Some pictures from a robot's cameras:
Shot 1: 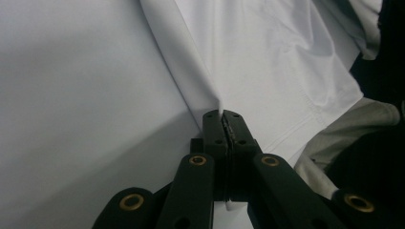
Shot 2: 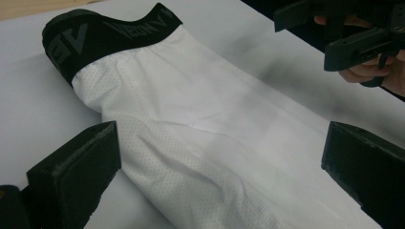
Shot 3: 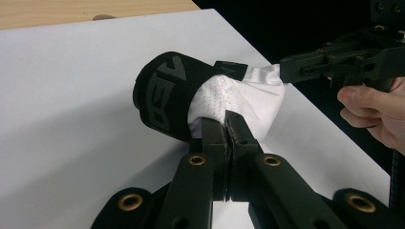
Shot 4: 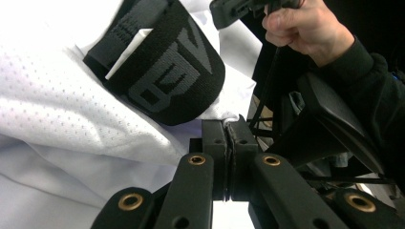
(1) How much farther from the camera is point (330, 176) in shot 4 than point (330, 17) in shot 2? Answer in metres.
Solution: 0.608 m
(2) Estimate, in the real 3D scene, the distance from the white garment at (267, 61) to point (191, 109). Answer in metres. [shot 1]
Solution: 0.089 m
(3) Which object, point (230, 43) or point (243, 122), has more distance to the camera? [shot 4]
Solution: point (230, 43)
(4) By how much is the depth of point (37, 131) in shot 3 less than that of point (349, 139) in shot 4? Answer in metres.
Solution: 0.113 m
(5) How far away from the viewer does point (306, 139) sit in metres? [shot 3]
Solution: 0.342 m
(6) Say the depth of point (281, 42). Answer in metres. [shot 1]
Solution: 0.173 m
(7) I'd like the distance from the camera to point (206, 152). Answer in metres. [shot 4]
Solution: 0.080 m
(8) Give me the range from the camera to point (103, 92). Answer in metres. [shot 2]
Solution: 0.146 m
